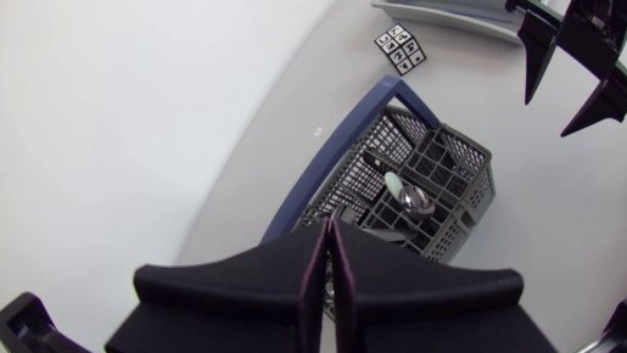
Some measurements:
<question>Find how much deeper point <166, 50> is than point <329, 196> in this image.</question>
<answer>~0.216m</answer>
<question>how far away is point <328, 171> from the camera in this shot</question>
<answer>~0.199m</answer>
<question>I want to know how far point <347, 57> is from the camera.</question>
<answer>~0.578m</answer>
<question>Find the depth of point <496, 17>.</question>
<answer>~0.352m</answer>
